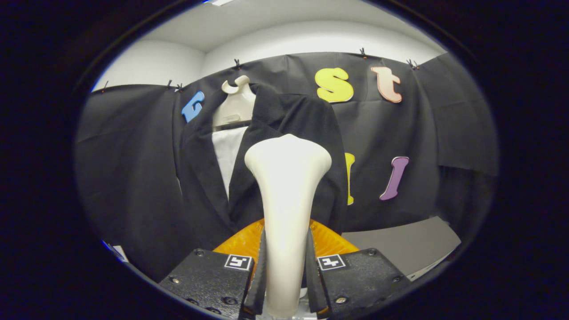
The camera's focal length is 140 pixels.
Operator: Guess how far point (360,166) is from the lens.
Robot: 24.2 inches
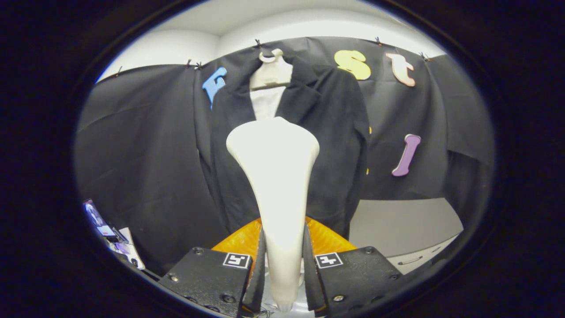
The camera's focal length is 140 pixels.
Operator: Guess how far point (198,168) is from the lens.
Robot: 34.5 inches
